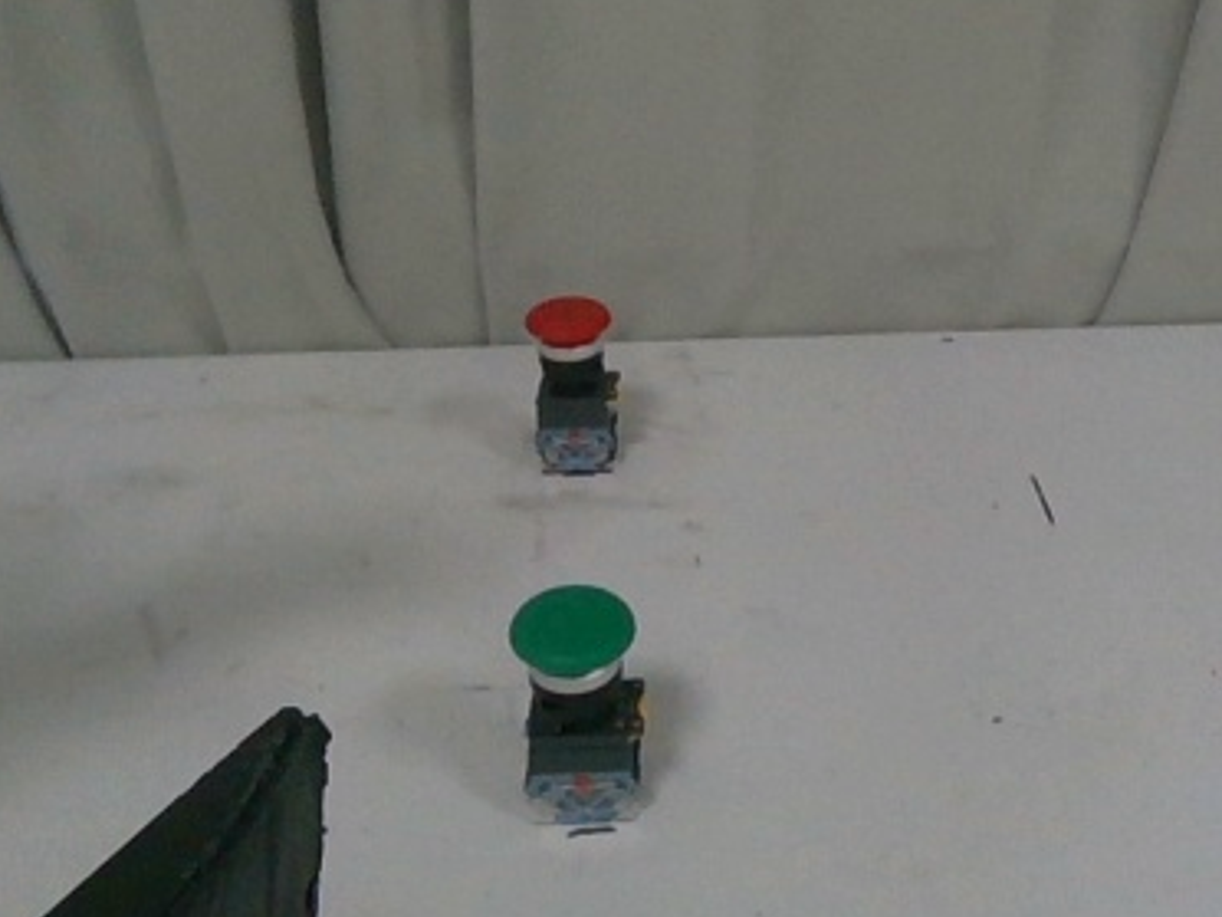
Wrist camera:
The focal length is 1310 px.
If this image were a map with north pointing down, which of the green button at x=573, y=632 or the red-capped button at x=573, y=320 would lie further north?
the green button
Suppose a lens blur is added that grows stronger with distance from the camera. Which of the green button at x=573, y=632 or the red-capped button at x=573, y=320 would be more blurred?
the red-capped button
